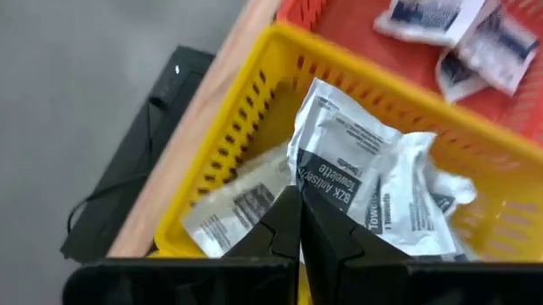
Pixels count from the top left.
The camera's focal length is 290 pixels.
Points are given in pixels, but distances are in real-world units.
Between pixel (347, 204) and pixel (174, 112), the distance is 46.9 cm.
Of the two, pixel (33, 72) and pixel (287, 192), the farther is pixel (33, 72).
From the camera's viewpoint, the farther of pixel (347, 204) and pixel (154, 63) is pixel (154, 63).
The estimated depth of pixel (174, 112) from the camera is 52.7 cm.
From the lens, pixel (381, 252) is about 6.0 cm away.
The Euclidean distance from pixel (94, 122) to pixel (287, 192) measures 114.6 cm.
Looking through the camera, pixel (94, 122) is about 103.7 cm away.
